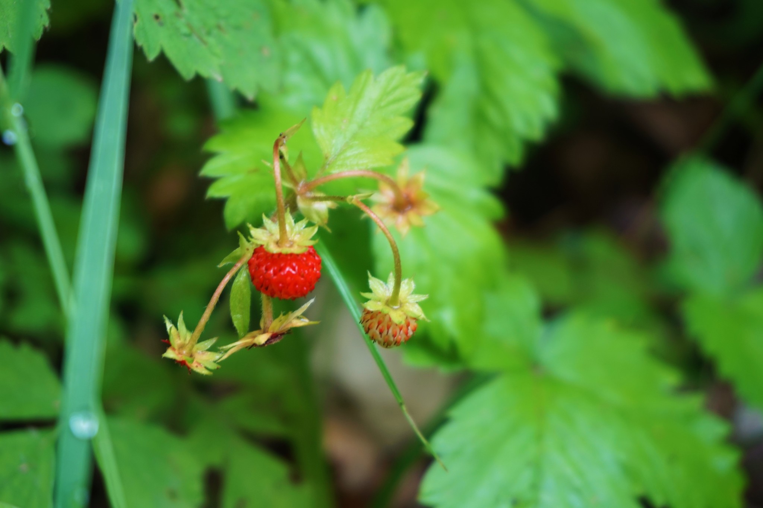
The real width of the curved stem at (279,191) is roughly 0.1 centimetres.
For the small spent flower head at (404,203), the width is 1.2 centimetres.
